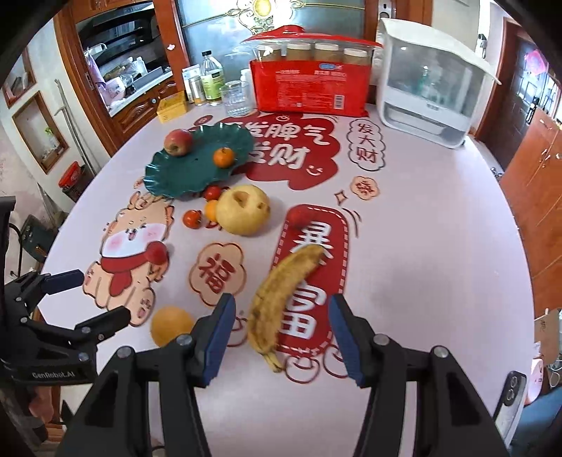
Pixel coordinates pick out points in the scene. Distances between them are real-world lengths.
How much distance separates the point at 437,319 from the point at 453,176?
32.9cm

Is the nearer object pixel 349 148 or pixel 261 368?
pixel 261 368

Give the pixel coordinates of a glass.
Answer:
(235, 98)

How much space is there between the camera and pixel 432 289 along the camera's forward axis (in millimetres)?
237

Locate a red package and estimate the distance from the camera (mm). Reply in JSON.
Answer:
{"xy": [311, 85], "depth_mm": 409}

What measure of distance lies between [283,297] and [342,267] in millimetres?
92

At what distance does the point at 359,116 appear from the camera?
464mm

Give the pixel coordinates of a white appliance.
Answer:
[432,77]

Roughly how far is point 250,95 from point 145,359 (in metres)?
0.612

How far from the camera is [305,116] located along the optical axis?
47.6 cm

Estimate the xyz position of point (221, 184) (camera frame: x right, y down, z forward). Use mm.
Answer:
(-107, -102, 361)

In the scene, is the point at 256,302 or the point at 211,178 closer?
the point at 256,302

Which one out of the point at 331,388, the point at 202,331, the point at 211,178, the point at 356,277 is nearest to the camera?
the point at 202,331

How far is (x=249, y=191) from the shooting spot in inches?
10.57

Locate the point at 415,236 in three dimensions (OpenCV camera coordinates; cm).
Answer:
(20.1, -0.8, 27.9)

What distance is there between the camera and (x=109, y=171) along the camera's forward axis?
459mm

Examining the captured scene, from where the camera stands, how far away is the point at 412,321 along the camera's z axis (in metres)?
0.220

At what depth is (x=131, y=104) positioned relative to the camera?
100.2 centimetres

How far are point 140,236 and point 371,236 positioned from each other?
37.5 centimetres

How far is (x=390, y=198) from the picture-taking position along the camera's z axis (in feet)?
1.049

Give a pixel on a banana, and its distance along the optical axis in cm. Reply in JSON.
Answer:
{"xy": [281, 298], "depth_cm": 22.1}
